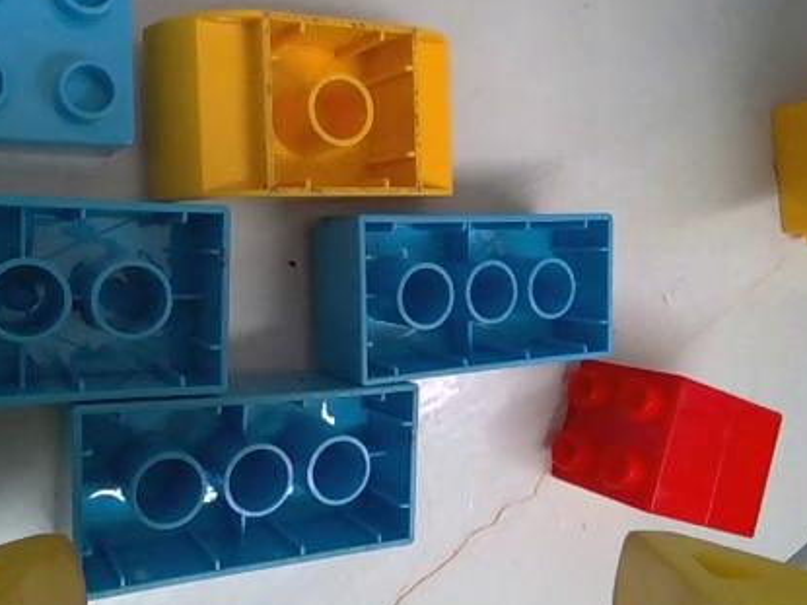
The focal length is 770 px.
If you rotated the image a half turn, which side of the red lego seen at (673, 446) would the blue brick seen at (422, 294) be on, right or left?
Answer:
right
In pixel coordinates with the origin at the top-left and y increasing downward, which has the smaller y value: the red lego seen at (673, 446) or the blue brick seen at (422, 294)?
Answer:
the blue brick
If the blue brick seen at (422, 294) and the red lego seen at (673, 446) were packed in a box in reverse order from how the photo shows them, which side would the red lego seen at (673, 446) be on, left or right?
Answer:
left
